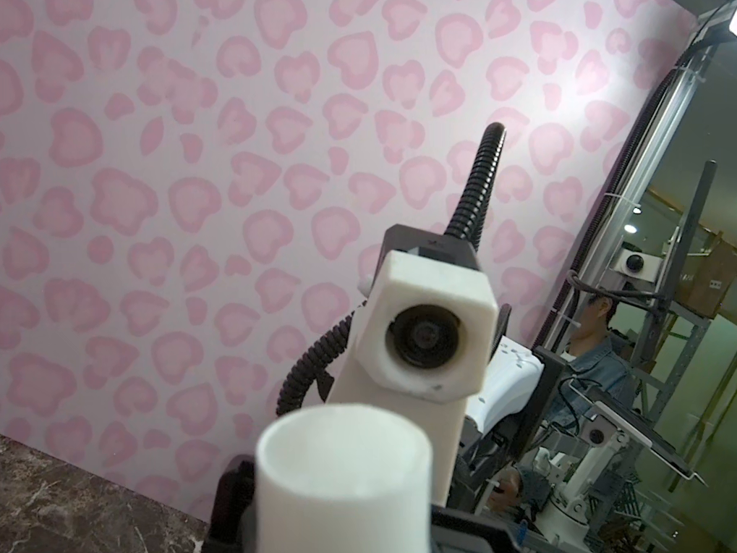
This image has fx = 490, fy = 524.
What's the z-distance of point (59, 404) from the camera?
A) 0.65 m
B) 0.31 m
A
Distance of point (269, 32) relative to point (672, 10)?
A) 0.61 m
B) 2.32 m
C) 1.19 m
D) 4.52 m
A
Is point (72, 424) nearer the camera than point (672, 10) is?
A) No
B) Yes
B
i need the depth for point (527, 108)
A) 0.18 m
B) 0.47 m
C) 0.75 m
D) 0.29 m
C
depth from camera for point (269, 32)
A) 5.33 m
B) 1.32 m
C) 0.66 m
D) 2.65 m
C
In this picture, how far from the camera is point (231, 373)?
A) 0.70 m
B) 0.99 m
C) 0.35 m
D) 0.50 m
A
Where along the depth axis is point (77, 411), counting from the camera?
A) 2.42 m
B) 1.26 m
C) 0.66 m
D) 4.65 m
C
